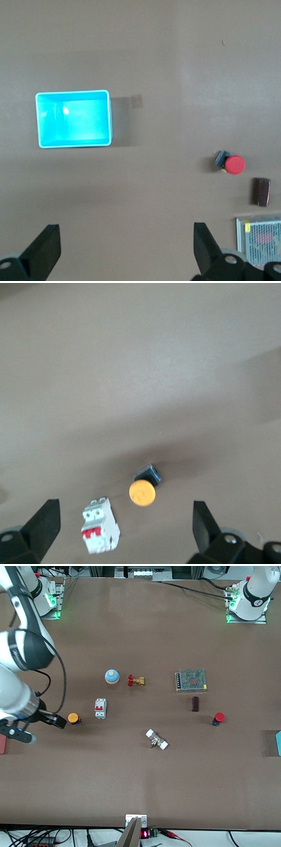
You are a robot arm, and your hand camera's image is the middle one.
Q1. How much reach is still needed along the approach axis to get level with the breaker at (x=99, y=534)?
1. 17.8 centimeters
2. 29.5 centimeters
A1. 1. 17.8 centimeters

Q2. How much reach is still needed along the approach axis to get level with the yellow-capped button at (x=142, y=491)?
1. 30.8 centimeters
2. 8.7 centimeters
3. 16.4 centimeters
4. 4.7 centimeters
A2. 3. 16.4 centimeters

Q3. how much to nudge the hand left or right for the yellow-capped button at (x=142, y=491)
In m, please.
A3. Right: 0.011 meters

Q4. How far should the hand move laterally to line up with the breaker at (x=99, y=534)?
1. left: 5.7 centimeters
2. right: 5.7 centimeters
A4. 1. left: 5.7 centimeters

